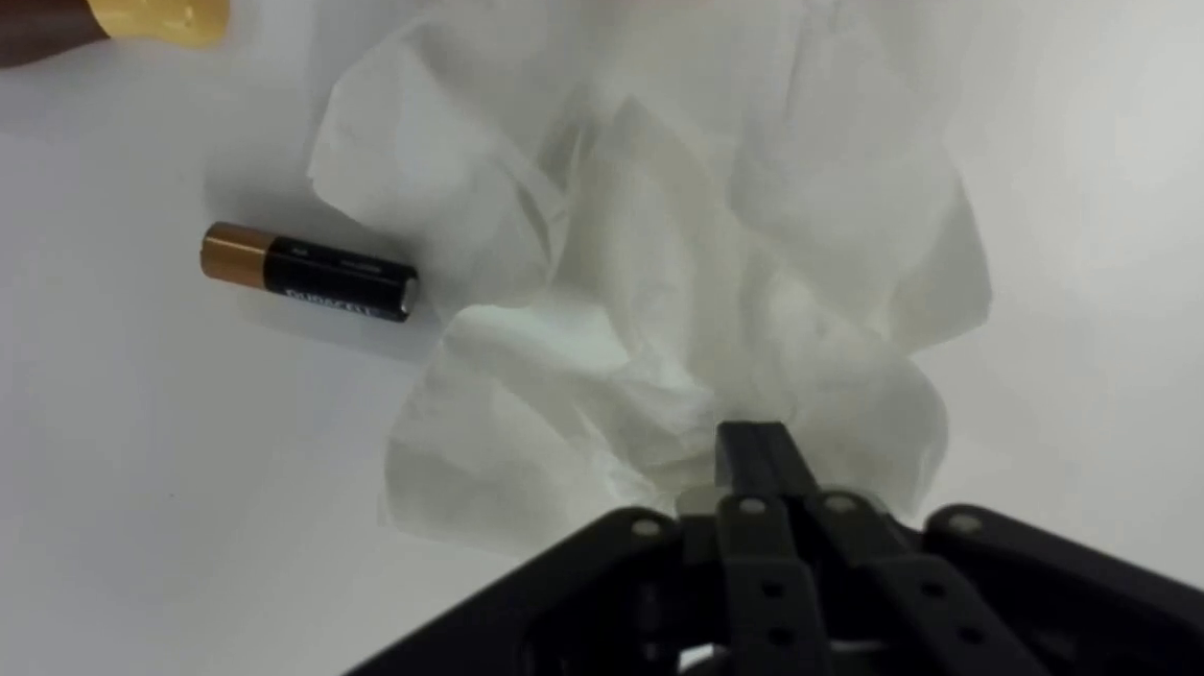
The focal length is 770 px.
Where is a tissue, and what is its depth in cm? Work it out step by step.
Pixel: (665, 316)
Endpoints: (428, 279), (976, 224)
Size in pixels = sqrt((976 - 428)^2 + (279 - 224)^2) = 551 px
Actual size ≈ 12.1 cm
Depth = focal length * actual size / size in pixels = 770 * 12.1 / 551 = 16.9 cm
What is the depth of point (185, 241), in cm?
18.6
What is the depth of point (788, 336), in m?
0.160
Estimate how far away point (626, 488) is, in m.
0.171
